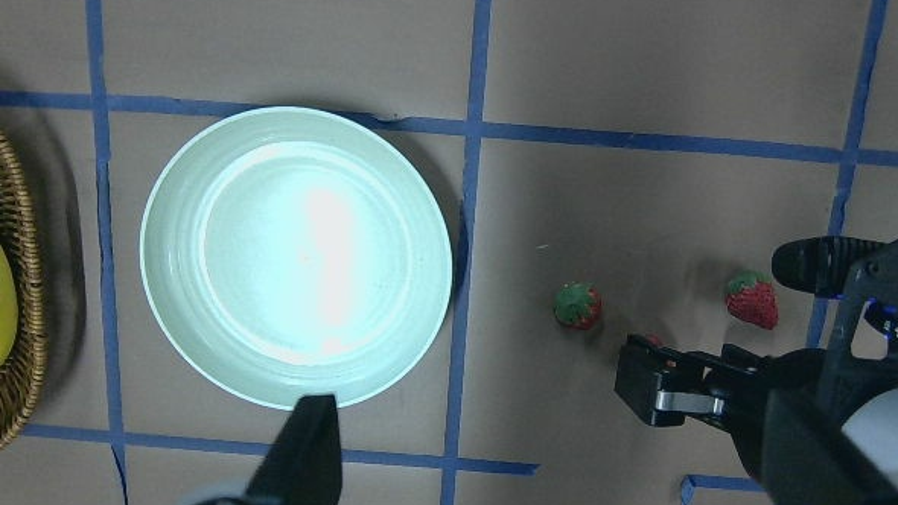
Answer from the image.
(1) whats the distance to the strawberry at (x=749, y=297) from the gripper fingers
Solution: Approx. 12.5 inches
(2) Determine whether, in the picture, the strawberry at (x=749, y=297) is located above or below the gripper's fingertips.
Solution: Above
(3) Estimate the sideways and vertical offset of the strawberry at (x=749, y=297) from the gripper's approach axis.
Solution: 5.4 inches right, then 2.1 inches down
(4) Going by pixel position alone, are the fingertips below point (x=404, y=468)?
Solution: No
